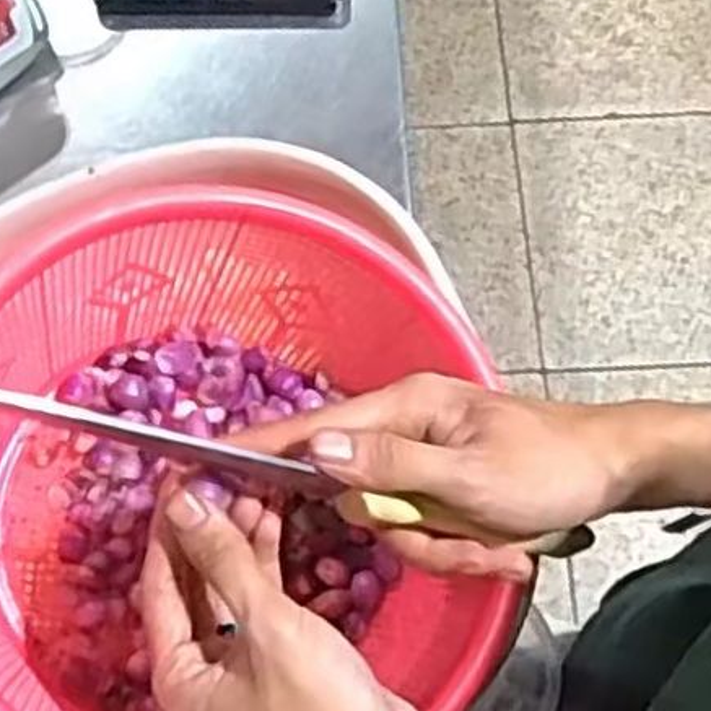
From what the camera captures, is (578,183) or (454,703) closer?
(454,703)

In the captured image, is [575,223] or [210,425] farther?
[575,223]

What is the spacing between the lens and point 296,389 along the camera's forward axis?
1.849 feet

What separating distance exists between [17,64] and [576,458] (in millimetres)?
467

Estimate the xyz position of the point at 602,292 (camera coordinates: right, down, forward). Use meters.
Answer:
(0.353, -0.091, 1.553)

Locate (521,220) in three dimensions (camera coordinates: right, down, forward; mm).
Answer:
(245, -201, 1602)

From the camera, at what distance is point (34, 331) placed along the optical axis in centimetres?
53.4

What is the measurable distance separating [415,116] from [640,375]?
1.696ft

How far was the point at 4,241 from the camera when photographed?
1.708 feet

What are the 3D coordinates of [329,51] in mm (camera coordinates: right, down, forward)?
(-18, -202, 710)

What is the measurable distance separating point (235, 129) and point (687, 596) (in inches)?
15.37

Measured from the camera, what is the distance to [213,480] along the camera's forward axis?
407 mm

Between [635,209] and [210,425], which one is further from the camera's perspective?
[635,209]

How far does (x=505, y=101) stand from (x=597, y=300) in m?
0.35

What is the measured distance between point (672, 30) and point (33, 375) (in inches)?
57.42

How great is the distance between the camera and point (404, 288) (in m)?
0.49

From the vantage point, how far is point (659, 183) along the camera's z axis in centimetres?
162.9

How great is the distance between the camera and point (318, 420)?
410mm

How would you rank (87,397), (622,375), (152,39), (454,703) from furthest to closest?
(622,375)
(152,39)
(87,397)
(454,703)

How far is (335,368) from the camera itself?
559 millimetres

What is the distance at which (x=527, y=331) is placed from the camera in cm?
152.5

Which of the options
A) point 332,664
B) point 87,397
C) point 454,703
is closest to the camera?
point 332,664

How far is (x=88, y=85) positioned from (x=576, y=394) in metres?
0.99
